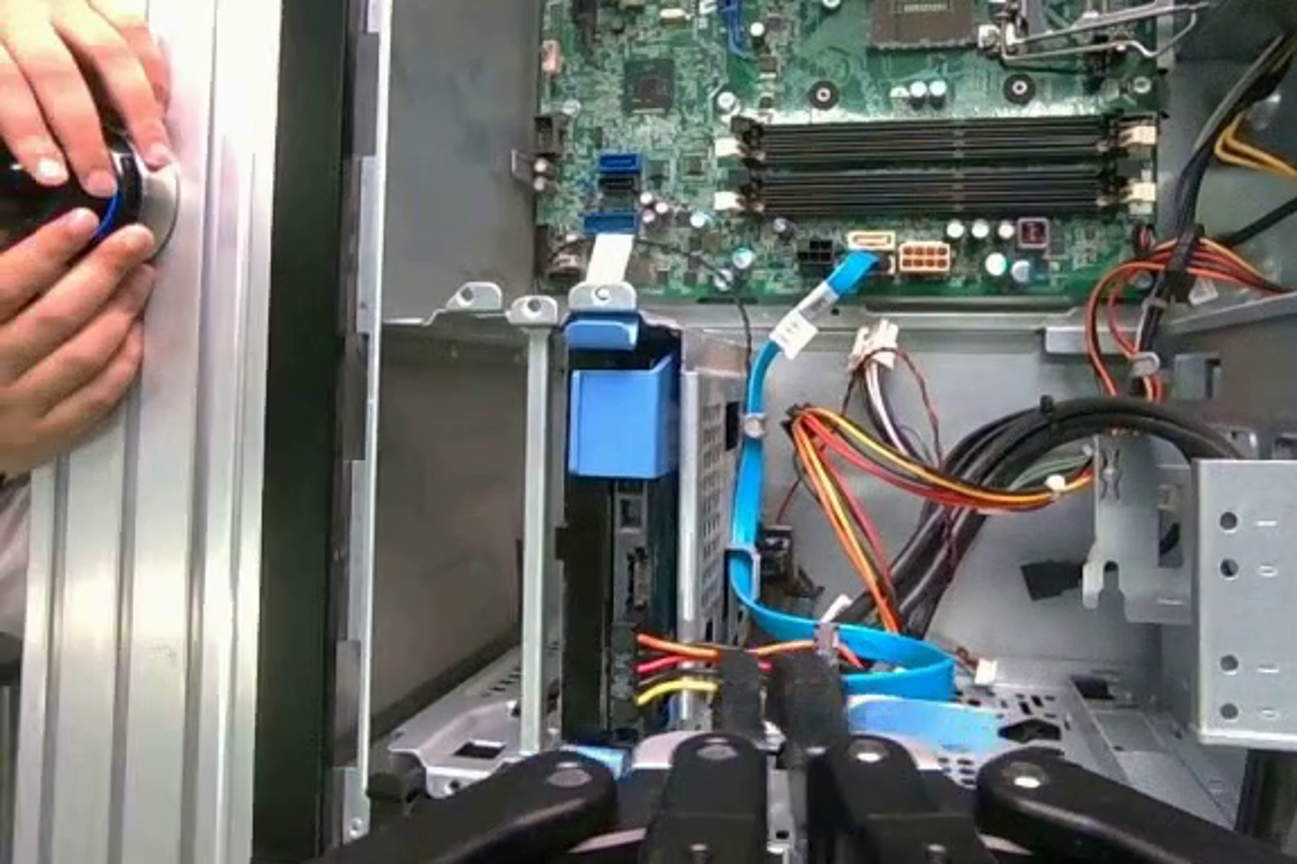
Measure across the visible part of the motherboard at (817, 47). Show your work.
Physical span ≈ 24.1 cm
Opposite edges: (542, 47), (1158, 47)
Apparent span = 1158 - 542 = 616 px
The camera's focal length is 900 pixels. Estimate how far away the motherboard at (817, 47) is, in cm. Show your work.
Depth = focal length · physical span / apparent span = 900 · 24.1 / 616 = 35.2 cm
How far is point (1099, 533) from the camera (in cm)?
28.9
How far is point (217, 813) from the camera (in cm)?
41.2
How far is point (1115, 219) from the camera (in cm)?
33.3
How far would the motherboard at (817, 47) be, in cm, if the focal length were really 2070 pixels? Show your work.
Depth = focal length · physical span / apparent span = 2070 · 24.1 / 616 = 81.0 cm
